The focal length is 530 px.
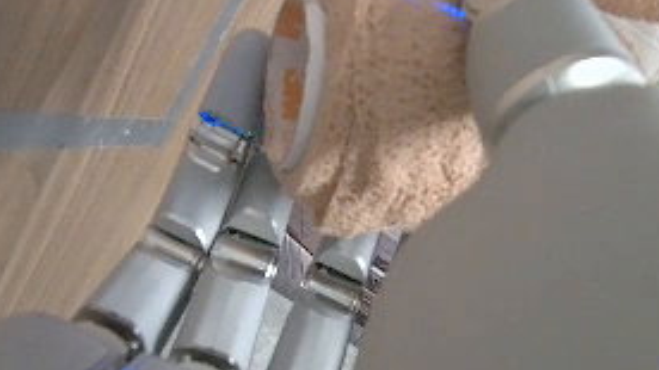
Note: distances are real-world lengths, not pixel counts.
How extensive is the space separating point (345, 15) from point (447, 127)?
0.091ft

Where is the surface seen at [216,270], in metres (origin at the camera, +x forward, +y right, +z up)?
(0.119, -0.026, -0.019)

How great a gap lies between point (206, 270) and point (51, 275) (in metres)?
0.276

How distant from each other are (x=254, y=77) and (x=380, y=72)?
0.040m

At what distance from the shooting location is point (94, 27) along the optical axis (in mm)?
254

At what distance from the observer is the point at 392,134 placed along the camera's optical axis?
106mm

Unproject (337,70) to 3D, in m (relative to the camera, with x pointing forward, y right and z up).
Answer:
(0.105, 0.002, 0.019)

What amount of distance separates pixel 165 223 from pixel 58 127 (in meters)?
0.183

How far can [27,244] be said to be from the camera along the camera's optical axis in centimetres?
30.1

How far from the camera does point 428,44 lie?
0.104 metres

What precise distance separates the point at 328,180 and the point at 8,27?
0.552ft

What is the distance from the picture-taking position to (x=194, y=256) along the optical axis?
118 mm

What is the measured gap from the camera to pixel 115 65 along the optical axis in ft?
0.933

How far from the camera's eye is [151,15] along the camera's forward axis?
0.944ft

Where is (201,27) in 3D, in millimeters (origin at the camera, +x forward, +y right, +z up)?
(338, -78, 86)

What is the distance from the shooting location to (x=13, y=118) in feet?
0.787

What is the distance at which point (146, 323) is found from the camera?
0.103 metres

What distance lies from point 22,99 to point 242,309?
0.178 metres
